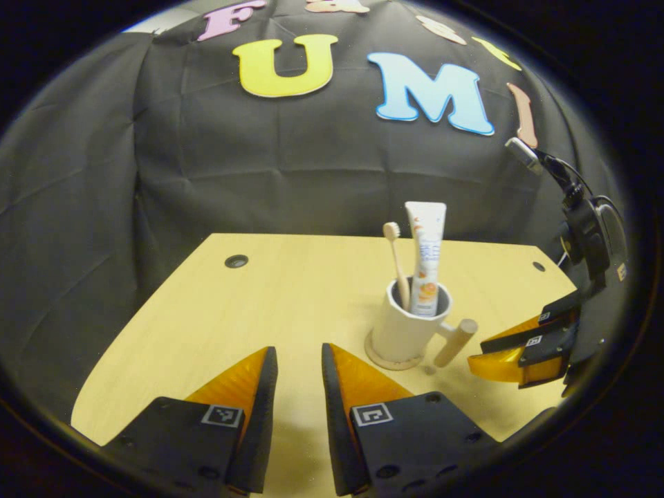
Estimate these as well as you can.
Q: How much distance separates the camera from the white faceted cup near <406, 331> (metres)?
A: 0.237 metres
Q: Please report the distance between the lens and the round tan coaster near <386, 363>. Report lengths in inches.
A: 10.9 inches
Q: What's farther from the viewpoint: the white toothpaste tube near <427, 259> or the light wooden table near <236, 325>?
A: The light wooden table
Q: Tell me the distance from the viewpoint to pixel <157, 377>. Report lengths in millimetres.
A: 219 millimetres
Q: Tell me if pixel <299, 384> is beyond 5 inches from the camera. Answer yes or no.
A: Yes
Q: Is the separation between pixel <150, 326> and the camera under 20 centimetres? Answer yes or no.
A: No
